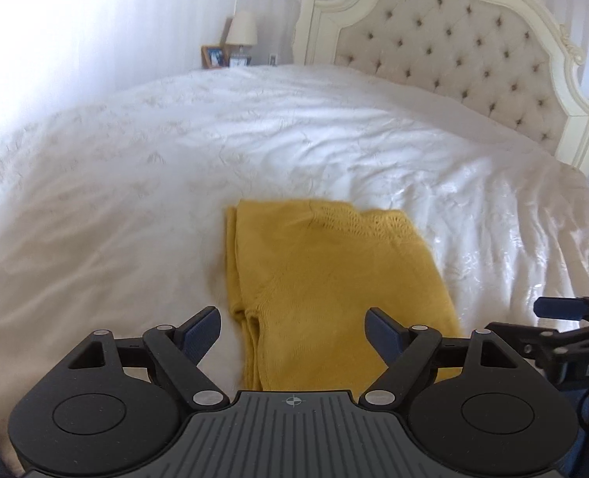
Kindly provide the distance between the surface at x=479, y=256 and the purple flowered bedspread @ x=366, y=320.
purple flowered bedspread not found
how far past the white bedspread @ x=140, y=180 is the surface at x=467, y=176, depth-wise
18.9 centimeters
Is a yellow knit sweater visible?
yep
